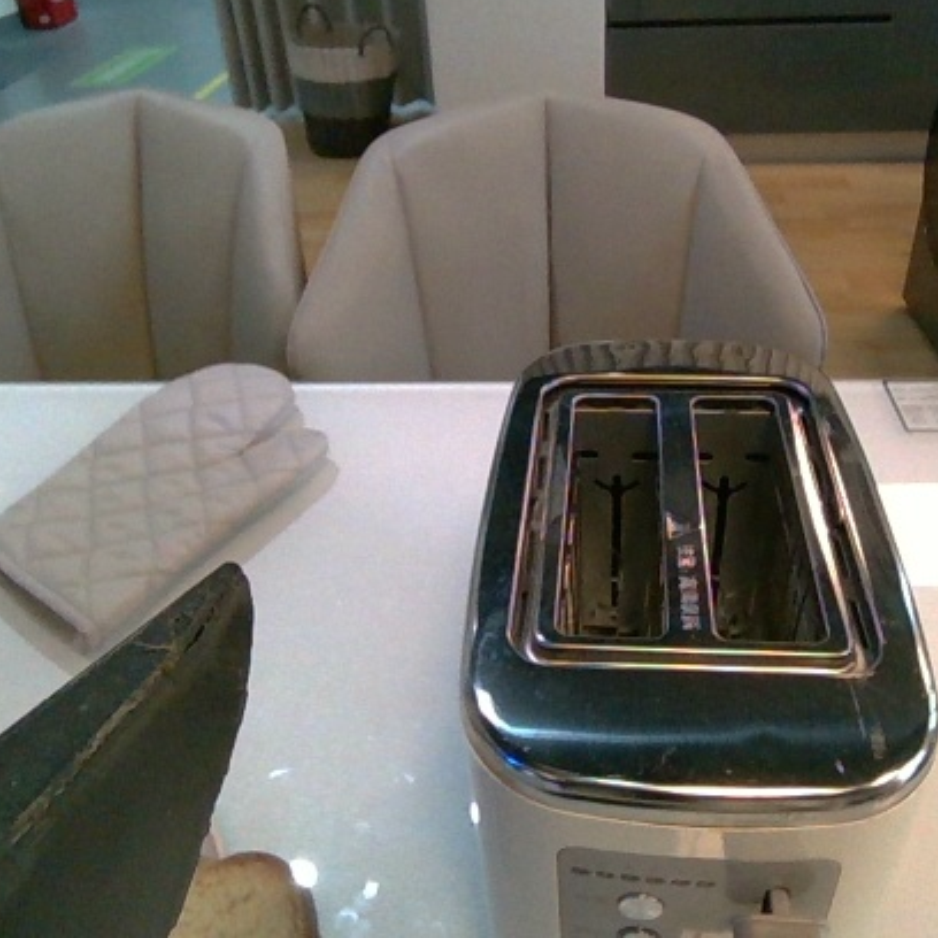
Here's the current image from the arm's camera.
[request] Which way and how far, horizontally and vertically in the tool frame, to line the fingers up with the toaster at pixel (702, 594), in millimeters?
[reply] In the end effector's frame, pointing the fingers straight at the toaster at pixel (702, 594) calls for a shift of 43 millimeters right and 148 millimeters down.
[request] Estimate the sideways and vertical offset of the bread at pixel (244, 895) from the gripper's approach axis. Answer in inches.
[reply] The in-plane displacement from the gripper axis to the bread at pixel (244, 895) amounts to 5.2 inches left and 11.3 inches down.
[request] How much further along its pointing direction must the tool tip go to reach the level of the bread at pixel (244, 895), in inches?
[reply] The approach-axis offset between the TCP and the bread at pixel (244, 895) is 5.5 inches.
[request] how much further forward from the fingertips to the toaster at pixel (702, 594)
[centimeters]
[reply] Counting only the direction the gripper points, the toaster at pixel (702, 594) is ahead of the jaw tips by 16.5 centimeters.
